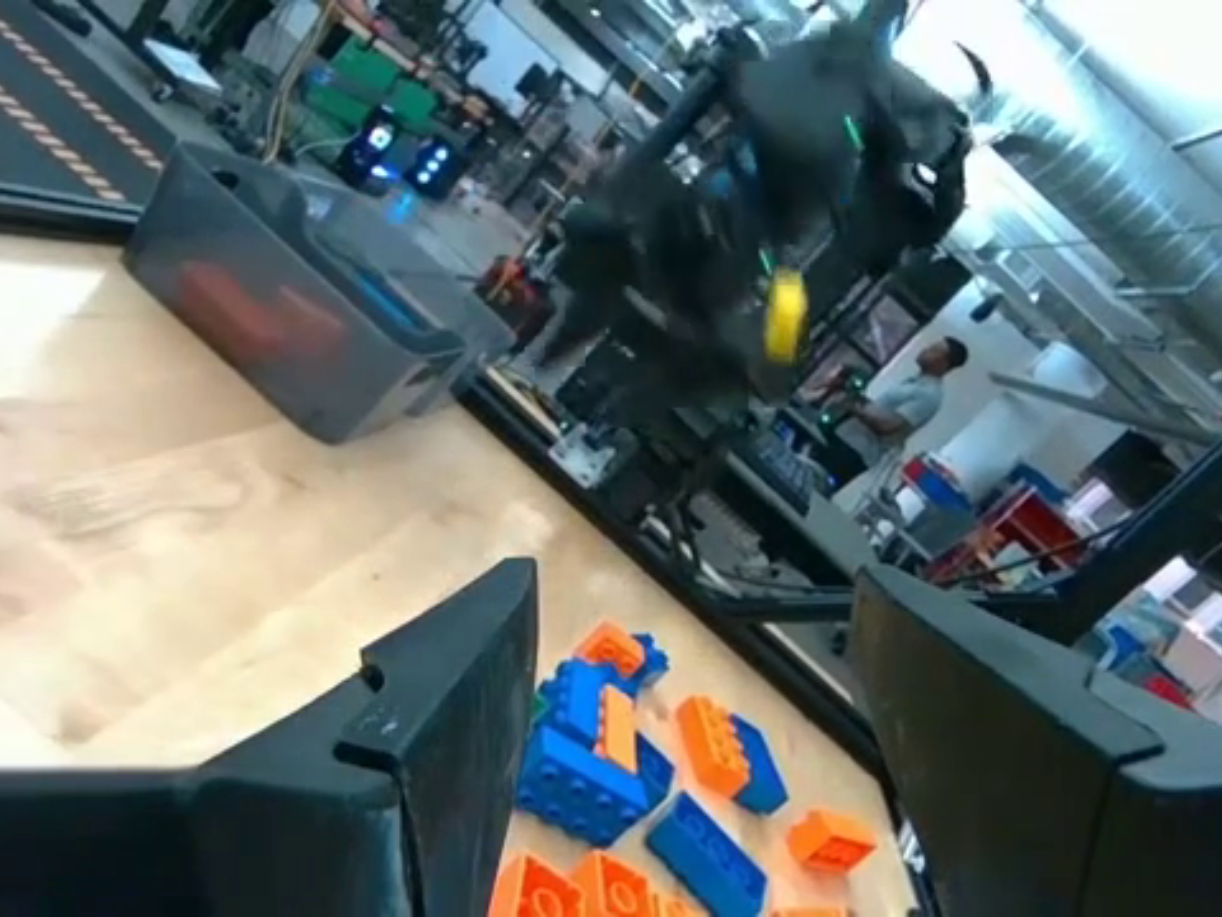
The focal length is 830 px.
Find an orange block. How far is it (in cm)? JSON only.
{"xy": [721, 767], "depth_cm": 52.3}
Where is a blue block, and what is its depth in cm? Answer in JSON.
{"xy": [581, 790], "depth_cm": 37.9}
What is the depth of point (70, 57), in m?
3.308
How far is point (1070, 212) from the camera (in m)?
4.554
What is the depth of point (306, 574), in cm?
40.3
